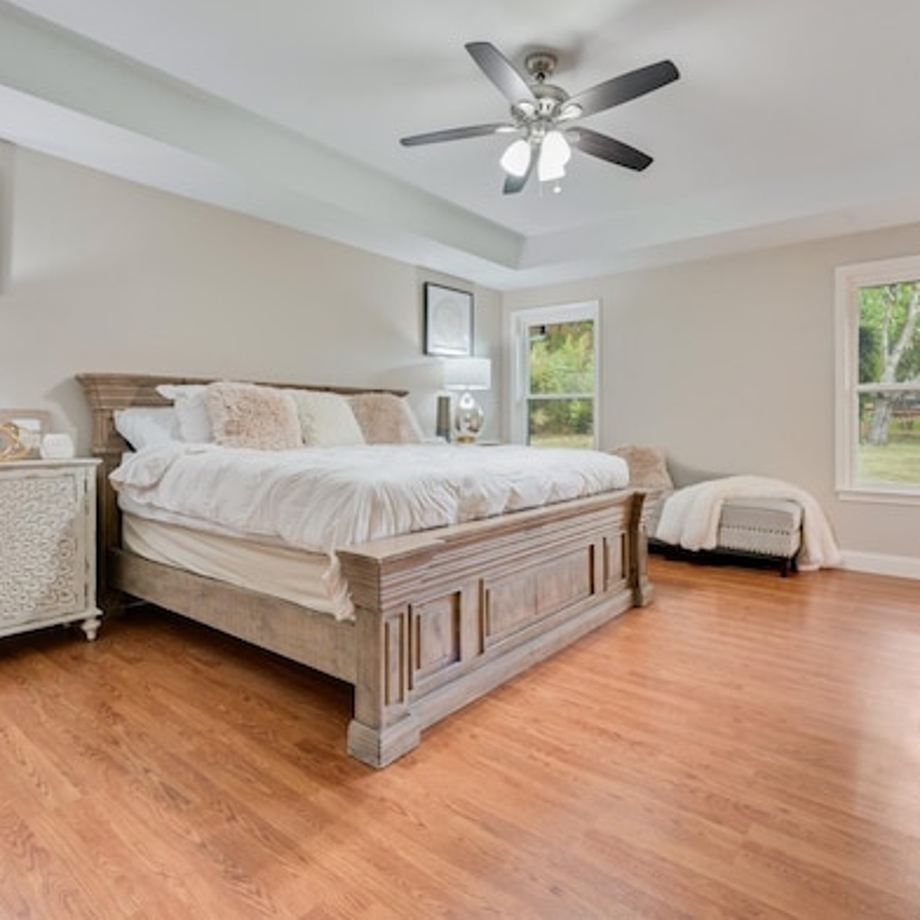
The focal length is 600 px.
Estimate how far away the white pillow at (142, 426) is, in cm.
322.7
